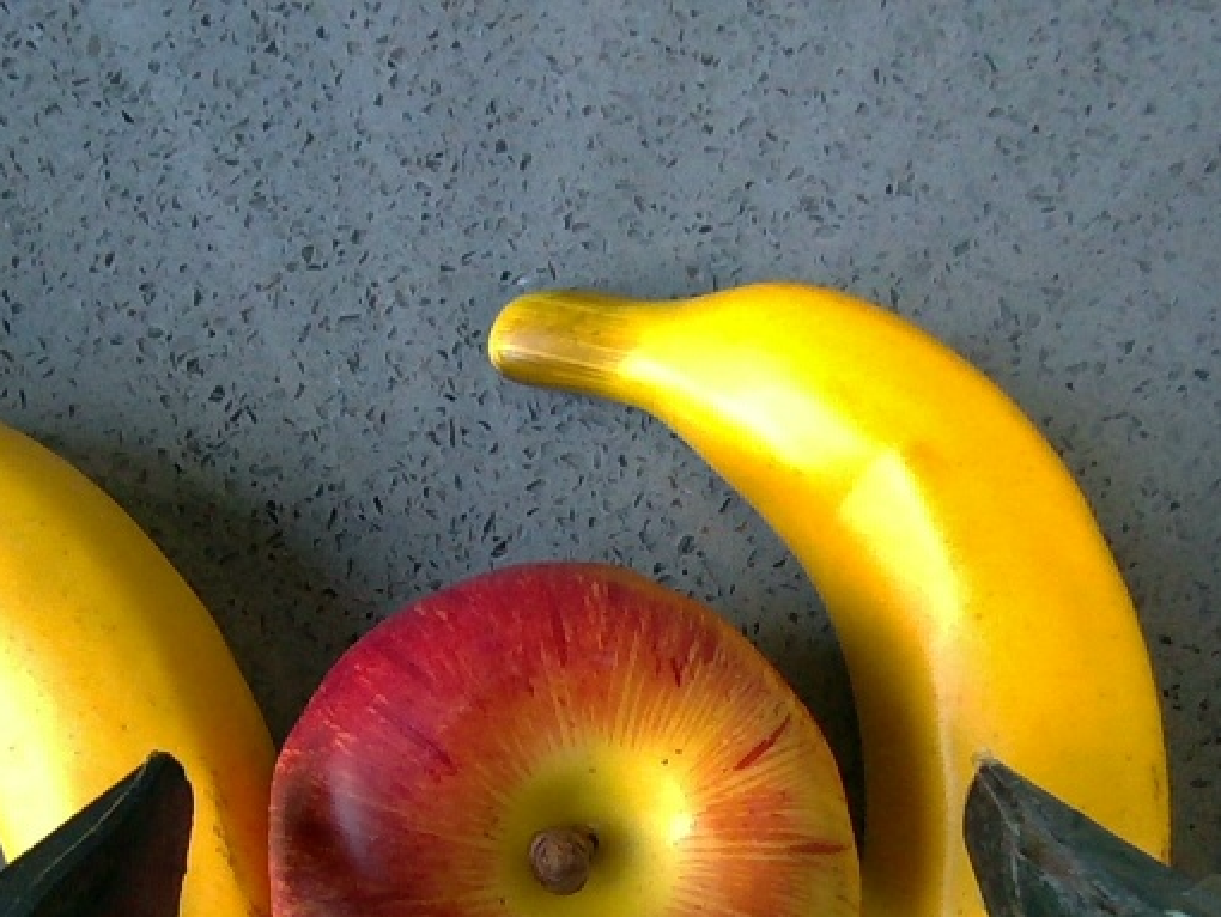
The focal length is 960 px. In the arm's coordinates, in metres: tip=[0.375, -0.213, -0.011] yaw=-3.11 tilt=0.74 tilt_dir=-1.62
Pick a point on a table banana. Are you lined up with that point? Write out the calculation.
Table banana: at (949, 544)
Spot straight below the gripper: (562, 788)
Error right in the picture ≈ 0.060 m
Error up in the picture ≈ 0.035 m
Picture right, in the arm's axes = (cos(yaw), sin(yaw)) = (cos(-3.11), sin(-3.11)) = (-1.000, -0.032)
Picture up, in the arm's axes = (-sin(yaw), cos(yaw)) = (0.032, -1.000)
Move = error right * picture right + error up * picture up = 0.060 * (-1.000, -0.032) + 0.035 * (0.032, -1.000) = (-0.059, -0.037) m
Target = tip + move = (0.375, -0.213) + (-0.059, -0.037) = (0.316, -0.250) m
Distance to move = sqrt((-0.059)^2 + (-0.037)^2) = 0.070 m
Lined up (within 0.02 m)? 0.070 >= 0.02, so no
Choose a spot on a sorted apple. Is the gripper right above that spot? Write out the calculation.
Sorted apple: at (566, 851)
Spot straight below the gripper: (562, 788)
Error right in the picture ≈ 0.000 m
Error up in the picture ≈ -0.006 m
Picture right, in the arm's axes = (cos(yaw), sin(yaw)) = (cos(-3.11), sin(-3.11)) = (-1.000, -0.032)
Picture up, in the arm's axes = (-sin(yaw), cos(yaw)) = (0.032, -1.000)
Move = error right * picture right + error up * picture up = 0.000 * (-1.000, -0.032) + (-0.006) * (0.032, -1.000) = (0.000, 0.006) m
Target = tip + move = (0.375, -0.213) + (0.000, 0.006) = (0.375, -0.207) m
Distance to move = sqrt(0.000^2 + 0.006^2) = 0.006 m
Lined up (within 0.02 m)? 0.006 < 0.02, so yes
